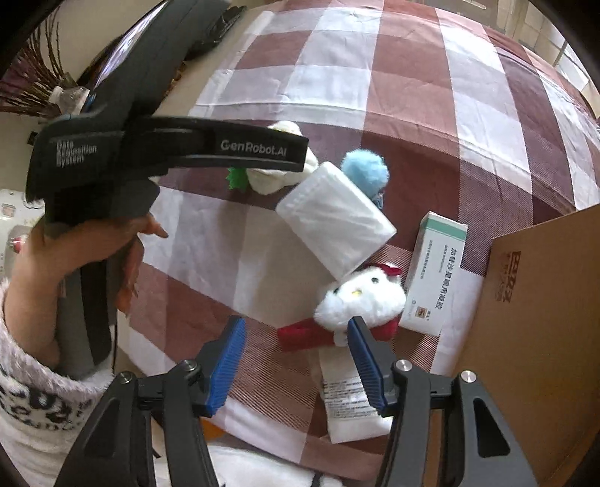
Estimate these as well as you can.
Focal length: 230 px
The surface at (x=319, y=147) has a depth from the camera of 20.7 cm.
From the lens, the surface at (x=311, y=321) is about 18.0 cm away.
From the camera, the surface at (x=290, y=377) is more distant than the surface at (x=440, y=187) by 2.9 cm.
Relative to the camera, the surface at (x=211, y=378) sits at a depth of 7.4 cm.
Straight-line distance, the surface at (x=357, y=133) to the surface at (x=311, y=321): 18.0 cm.
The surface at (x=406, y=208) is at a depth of 18.0 cm.
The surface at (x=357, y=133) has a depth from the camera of 19.6 cm.
